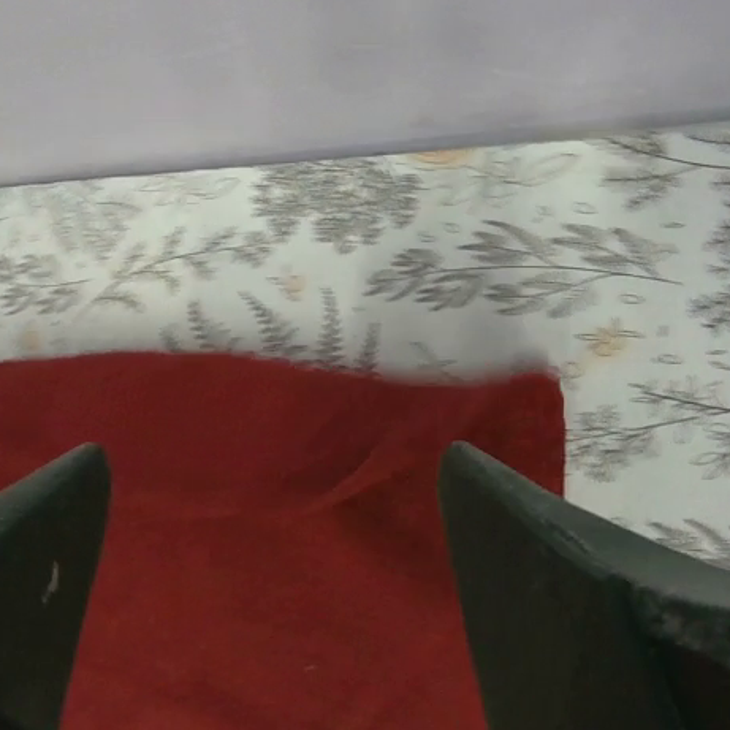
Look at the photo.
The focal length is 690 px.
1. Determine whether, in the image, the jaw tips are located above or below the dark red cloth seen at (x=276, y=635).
Above
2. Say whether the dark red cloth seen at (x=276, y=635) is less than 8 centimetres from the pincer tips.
No
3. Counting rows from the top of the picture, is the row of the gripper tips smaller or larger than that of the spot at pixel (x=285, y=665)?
Smaller
